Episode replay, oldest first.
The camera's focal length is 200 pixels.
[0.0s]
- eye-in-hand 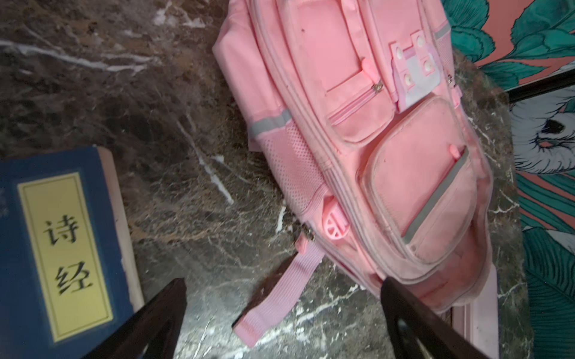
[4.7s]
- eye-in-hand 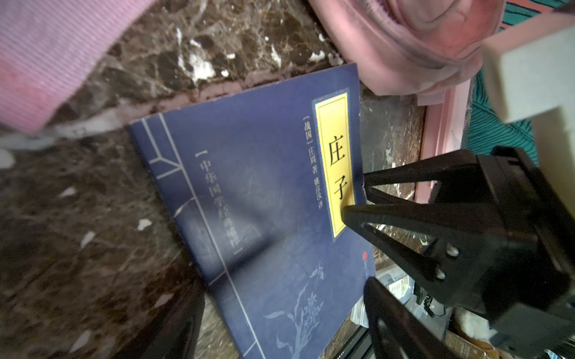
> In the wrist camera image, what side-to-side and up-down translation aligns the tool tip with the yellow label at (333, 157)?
That's 0.036 m right and 0.036 m up.
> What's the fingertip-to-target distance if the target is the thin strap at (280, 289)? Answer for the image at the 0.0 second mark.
Something like 0.110 m.
